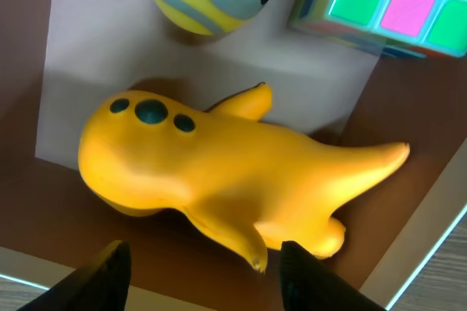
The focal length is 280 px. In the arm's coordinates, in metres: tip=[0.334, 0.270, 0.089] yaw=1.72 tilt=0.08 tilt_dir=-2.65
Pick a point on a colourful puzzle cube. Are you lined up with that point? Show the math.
Colourful puzzle cube: pixel (397, 28)
Where the gripper would land: (201, 210)
Offset right in the image ≈ 0.072 m
Offset up in the image ≈ 0.074 m
Image right, in the arm's axes = (cos(yaw), sin(yaw)) = (cos(1.72), sin(1.72)) = (-0.149, 0.989)
Image up, in the arm's axes = (-sin(yaw), cos(yaw)) = (-0.989, -0.149)
Move = offset right * image right + offset up * image up = 0.072 * (-0.149, 0.989) + 0.074 * (-0.989, -0.149) = (-0.084, 0.060) m
Goal = tip + move = (0.334, 0.270) + (-0.084, 0.060) = (0.250, 0.330) m
Length of the move = sqrt((-0.084)^2 + 0.060^2) = 0.103 m
Lined up (within 0.02 m)? 0.103 >= 0.02, so no
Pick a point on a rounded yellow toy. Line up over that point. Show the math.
Rounded yellow toy: pixel (259, 182)
Where the gripper would land: (201, 210)
Offset right in the image ≈ 0.025 m
Offset up in the image ≈ 0.011 m
Image right, in the arm's axes = (cos(yaw), sin(yaw)) = (cos(1.72), sin(1.72)) = (-0.149, 0.989)
Image up, in the arm's axes = (-sin(yaw), cos(yaw)) = (-0.989, -0.149)
Move = offset right * image right + offset up * image up = 0.025 * (-0.149, 0.989) + 0.011 * (-0.989, -0.149) = (-0.015, 0.023) m
Goal = tip + move = (0.334, 0.270) + (-0.015, 0.023) = (0.319, 0.293) m
Length of the move = sqrt((-0.015)^2 + 0.023^2) = 0.027 m
Lined up already (within 0.02 m)? 0.027 >= 0.02, so no
